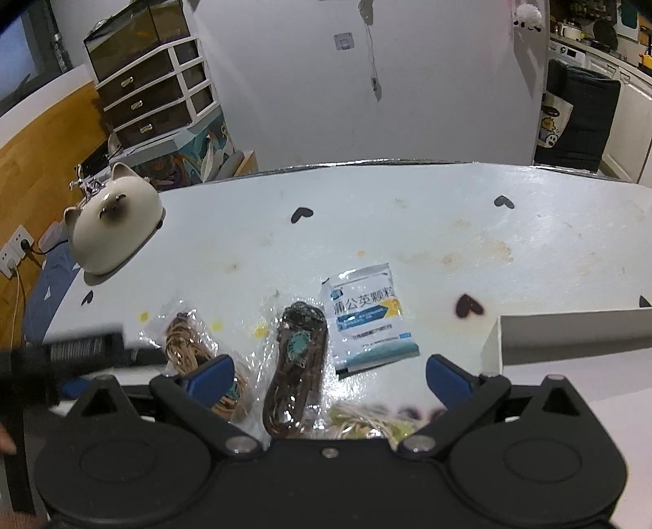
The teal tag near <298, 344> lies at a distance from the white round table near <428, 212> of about 21.9 centimetres.
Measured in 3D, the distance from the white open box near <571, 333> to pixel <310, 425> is 22.2 centimetres.
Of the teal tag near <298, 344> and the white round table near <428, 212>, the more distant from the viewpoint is the white round table.
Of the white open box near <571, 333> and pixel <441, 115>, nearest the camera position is the white open box near <571, 333>.
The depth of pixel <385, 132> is 96.2 centimetres.
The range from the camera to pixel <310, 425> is 19.9 centimetres.
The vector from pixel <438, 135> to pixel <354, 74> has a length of 36.0 centimetres.
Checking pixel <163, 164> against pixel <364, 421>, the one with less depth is pixel <364, 421>.
